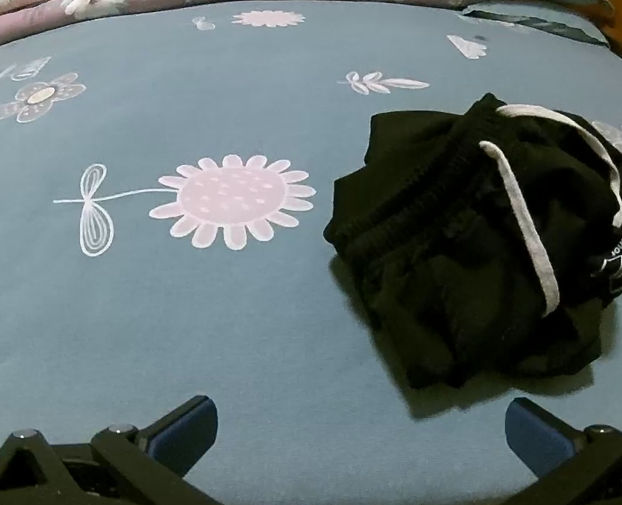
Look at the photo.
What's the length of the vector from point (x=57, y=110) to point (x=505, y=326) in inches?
Close to 25.3 in.
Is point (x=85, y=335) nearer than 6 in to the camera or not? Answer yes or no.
No.
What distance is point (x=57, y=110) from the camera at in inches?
Roughly 21.9 in.
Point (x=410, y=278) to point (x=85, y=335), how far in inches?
Straight line: 9.1 in.
